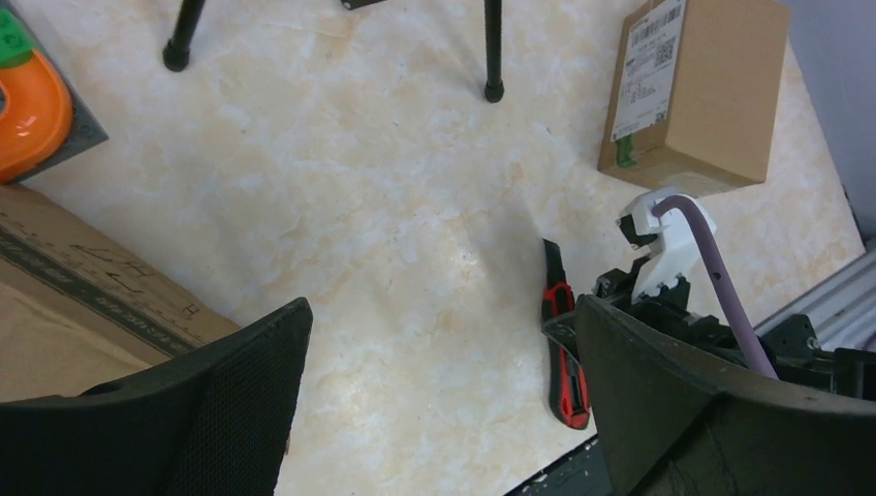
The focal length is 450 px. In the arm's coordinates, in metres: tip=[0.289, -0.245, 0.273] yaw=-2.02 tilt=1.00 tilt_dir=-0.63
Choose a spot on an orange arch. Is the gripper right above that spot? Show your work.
Orange arch: pixel (37, 111)
Spot straight below the gripper: (364, 299)
Error right in the image ≈ -0.233 m
Error up in the image ≈ 0.129 m
Image right, in the arm's axes = (cos(yaw), sin(yaw)) = (cos(-2.02), sin(-2.02)) = (-0.434, -0.901)
Image up, in the arm's axes = (-sin(yaw), cos(yaw)) = (0.901, -0.434)
Move = error right × image right + error up × image up = -0.233 × (-0.434, -0.901) + 0.129 × (0.901, -0.434) = (0.217, 0.154) m
Target = tip + move = (0.289, -0.245) + (0.217, 0.154) = (0.506, -0.091) m
Distance to move = √(0.217² + 0.154²) = 0.266 m
Lined up (within 0.02 m)? 0.266 ≥ 0.02, so no
